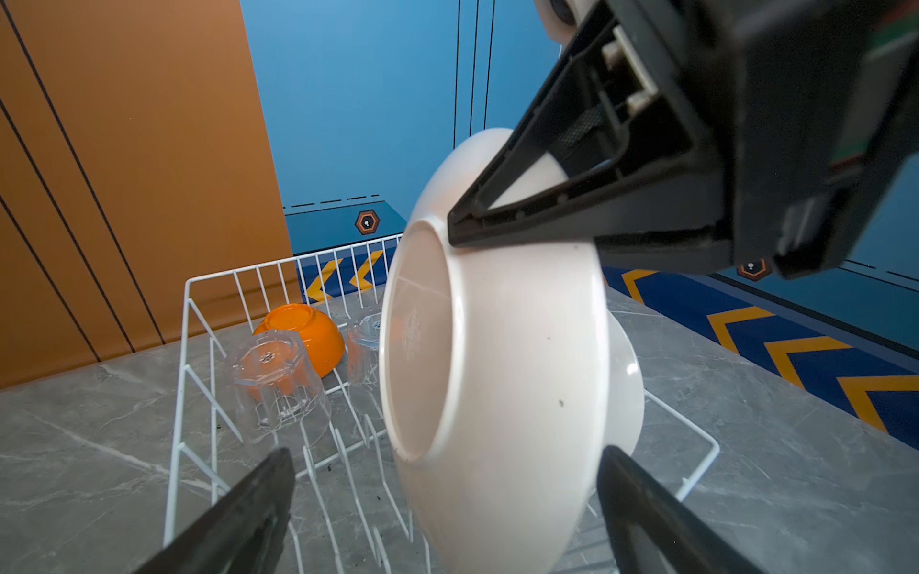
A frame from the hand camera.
How far is the held plate at (522, 358) from my fingertips?
Answer:
0.037 metres
